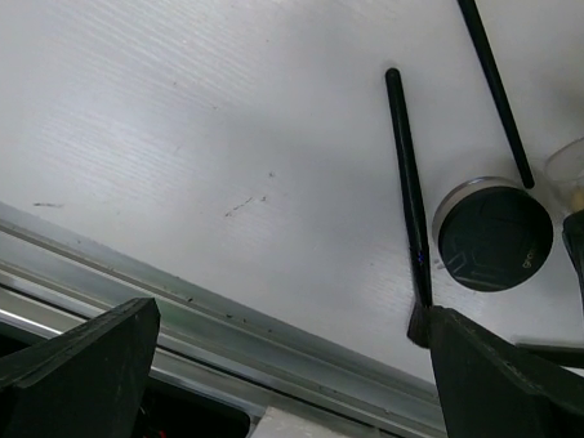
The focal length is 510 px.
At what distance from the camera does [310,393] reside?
0.375 m

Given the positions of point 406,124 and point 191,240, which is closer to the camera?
point 406,124

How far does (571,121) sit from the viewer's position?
0.902 ft

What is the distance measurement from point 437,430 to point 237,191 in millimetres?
249

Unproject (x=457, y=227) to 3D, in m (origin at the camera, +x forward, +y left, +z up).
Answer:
(0.274, -0.090, -0.005)

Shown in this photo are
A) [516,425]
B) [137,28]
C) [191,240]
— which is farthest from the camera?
[191,240]

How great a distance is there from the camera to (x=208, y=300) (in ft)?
1.110

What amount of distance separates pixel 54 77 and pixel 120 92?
35 millimetres

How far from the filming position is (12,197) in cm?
30.9

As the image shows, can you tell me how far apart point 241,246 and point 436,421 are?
0.211 meters

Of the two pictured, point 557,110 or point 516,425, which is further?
point 557,110

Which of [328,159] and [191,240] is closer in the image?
[328,159]

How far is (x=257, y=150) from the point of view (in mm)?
291

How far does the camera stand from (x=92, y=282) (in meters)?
0.349

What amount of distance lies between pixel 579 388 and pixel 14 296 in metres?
0.363

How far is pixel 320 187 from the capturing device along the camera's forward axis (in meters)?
0.297

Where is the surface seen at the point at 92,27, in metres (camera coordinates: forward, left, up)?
(0.271, 0.103, 0.098)

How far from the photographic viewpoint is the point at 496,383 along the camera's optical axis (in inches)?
3.62

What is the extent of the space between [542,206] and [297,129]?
0.139 meters

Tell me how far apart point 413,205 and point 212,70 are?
13.4 cm

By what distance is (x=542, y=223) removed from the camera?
0.271 metres

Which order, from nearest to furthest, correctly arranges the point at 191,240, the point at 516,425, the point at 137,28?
the point at 516,425, the point at 137,28, the point at 191,240

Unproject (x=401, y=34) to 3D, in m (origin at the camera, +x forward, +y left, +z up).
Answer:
(0.264, -0.056, 0.094)
